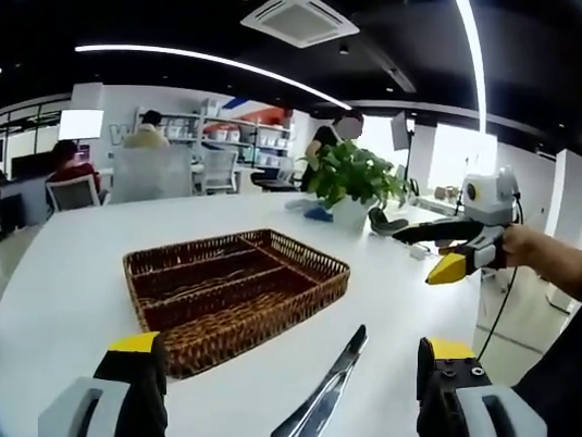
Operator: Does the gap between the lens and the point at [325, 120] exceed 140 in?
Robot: yes
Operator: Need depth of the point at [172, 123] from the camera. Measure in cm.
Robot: 403.2 cm
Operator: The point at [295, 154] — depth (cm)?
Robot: 601.1 cm
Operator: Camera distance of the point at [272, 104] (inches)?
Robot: 207.4 in
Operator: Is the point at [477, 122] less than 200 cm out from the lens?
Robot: no
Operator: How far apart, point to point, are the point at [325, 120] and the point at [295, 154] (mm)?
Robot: 1413 mm
